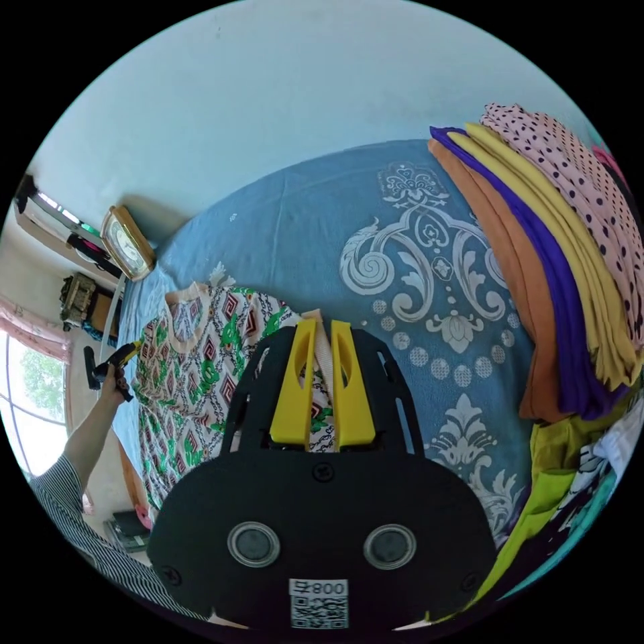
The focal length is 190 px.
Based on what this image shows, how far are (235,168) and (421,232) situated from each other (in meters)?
0.657

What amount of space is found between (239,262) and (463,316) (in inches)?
18.32

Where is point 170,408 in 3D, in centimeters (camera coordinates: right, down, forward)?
(-43.5, 22.5, 39.7)

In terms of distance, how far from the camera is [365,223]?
30.9 centimetres

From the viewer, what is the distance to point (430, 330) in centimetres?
22.9

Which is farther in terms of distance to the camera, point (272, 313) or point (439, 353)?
point (272, 313)

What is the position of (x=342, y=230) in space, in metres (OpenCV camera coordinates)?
(0.033, -0.182, 0.323)

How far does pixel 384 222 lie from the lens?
0.970ft

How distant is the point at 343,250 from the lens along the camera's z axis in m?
0.311

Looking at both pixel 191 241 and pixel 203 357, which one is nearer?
pixel 203 357

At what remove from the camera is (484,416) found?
0.562 ft

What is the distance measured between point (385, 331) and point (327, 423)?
5.79 inches

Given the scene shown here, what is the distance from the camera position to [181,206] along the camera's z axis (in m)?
0.624

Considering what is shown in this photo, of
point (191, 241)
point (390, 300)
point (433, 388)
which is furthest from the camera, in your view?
point (191, 241)

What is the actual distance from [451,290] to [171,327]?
720mm

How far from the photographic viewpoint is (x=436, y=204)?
0.267 meters

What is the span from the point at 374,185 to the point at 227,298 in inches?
15.98

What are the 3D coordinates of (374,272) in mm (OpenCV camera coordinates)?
(78, -87, 280)

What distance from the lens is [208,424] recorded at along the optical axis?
13.02 inches

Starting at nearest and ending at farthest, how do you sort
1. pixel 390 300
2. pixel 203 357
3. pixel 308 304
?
1. pixel 390 300
2. pixel 308 304
3. pixel 203 357

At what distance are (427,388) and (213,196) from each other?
3.068 feet

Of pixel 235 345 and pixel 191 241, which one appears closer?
pixel 235 345

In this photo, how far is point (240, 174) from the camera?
0.499 metres
